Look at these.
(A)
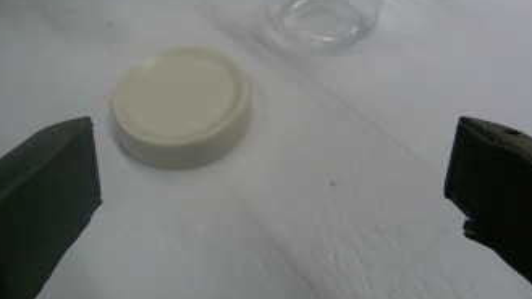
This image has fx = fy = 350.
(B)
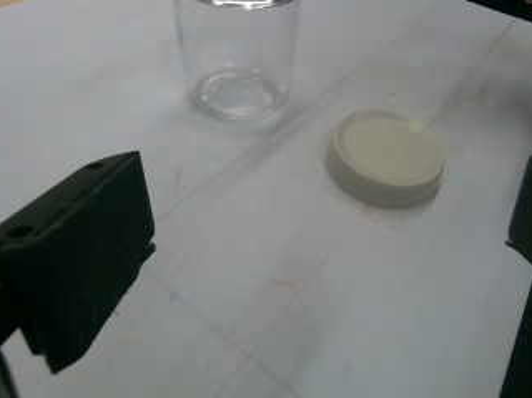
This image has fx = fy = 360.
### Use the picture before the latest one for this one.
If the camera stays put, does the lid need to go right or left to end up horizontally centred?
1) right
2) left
1) right

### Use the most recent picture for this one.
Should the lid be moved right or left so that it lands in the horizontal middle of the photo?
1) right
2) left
2) left

